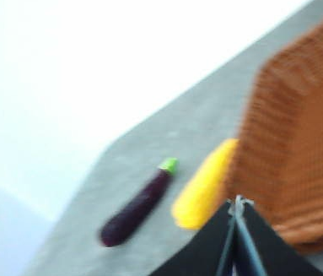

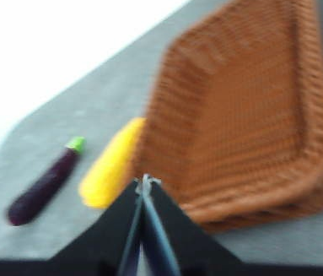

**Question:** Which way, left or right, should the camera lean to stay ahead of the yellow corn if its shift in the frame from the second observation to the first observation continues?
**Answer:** right

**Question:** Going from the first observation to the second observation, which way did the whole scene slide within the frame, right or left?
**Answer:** left

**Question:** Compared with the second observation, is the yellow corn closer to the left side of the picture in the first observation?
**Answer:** no

